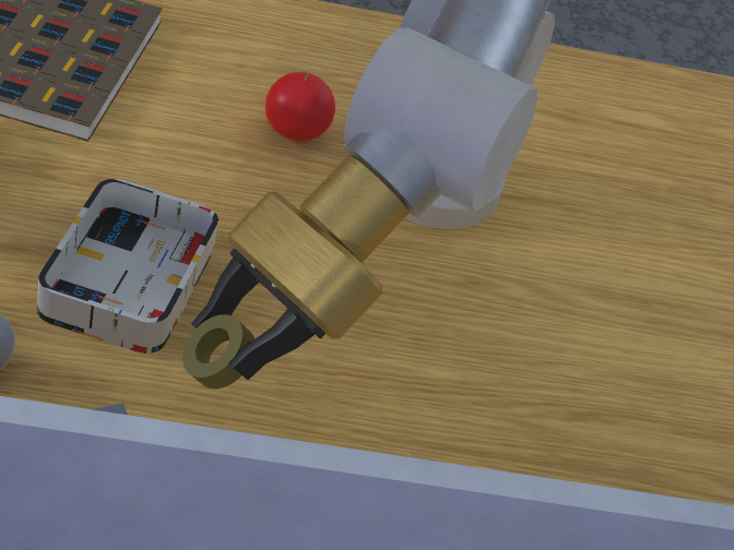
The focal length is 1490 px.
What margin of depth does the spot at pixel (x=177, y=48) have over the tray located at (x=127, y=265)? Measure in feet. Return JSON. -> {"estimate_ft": 0.9}
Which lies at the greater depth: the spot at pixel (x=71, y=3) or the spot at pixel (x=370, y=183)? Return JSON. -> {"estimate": "spot at pixel (x=71, y=3)"}
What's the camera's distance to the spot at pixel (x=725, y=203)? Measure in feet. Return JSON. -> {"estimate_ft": 5.3}
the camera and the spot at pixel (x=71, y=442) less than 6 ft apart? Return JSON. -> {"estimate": true}
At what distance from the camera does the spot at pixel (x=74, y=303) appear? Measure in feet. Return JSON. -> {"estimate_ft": 4.2}
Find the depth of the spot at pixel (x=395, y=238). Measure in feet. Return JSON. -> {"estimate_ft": 4.9}
